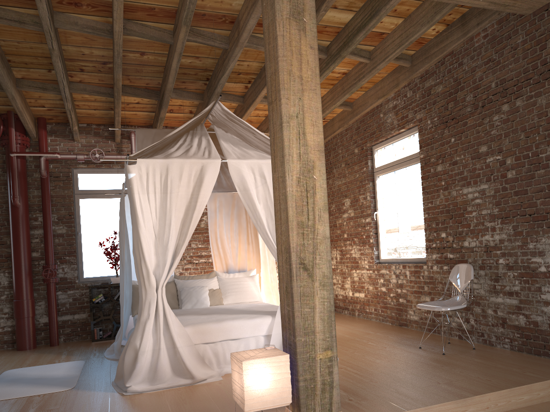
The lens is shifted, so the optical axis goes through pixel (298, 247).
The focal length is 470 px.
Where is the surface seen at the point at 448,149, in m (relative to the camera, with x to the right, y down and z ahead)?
(1.74, -1.13, 5.51)

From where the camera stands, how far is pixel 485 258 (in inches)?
199

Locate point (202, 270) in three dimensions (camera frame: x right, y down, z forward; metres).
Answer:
(-1.62, 0.40, 8.02)

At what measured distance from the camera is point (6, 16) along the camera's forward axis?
4.31 metres

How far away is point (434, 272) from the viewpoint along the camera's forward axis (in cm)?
588

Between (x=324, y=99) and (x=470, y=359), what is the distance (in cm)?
432

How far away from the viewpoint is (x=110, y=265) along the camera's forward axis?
7.57 metres

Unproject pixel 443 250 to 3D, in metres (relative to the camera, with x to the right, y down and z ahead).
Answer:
(1.74, 0.05, 5.70)

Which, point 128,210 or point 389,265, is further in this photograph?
point 389,265

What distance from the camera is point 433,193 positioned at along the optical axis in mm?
5812

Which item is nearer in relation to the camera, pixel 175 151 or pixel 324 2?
pixel 324 2

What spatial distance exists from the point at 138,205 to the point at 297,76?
2017 mm

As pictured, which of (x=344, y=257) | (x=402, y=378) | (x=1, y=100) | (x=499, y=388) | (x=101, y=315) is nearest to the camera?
(x=499, y=388)

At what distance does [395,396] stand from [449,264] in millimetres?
2457

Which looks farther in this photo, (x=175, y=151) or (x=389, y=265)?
(x=389, y=265)

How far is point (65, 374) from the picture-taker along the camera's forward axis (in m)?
5.02

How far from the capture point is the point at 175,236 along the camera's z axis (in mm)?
4450

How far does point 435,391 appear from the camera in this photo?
3635mm

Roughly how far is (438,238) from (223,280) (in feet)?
9.64

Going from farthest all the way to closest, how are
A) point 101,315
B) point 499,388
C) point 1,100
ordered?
point 101,315
point 1,100
point 499,388

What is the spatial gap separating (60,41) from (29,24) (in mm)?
530

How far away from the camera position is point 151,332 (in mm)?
4293

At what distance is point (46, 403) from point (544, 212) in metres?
4.70
